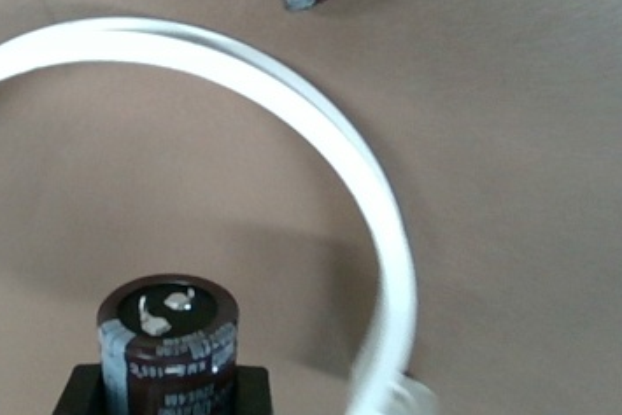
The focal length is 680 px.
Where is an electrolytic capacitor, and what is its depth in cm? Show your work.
Location: (165, 394)
Opposite edges: (106, 395), (235, 395)
Apparent span = 235 - 106 = 129 px
True span ~ 2.8 cm
Distance = focal length * true span / apparent span = 680 * 2.8 / 129 = 14.8 cm
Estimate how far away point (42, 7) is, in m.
0.186
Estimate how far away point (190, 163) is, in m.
0.199
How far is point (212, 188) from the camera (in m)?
0.201
